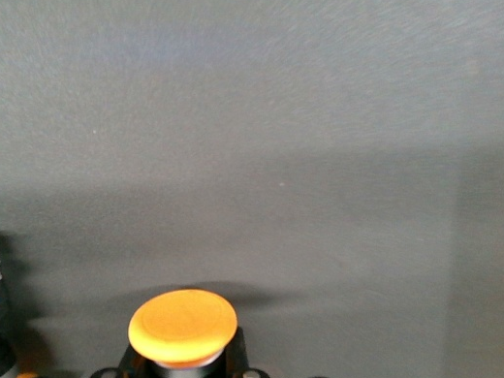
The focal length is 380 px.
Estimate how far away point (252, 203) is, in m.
0.156
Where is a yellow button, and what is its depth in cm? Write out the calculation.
Position in the image: (185, 326)
Endpoints: (129, 328), (236, 328)
Span in pixels = 236 − 129 = 107 px
Actual span ≈ 3.9 cm
Distance = focal length × actual span / span in pixels = 380 × 3.9 / 107 = 13.9 cm
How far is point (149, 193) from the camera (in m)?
0.155
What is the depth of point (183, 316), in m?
0.141
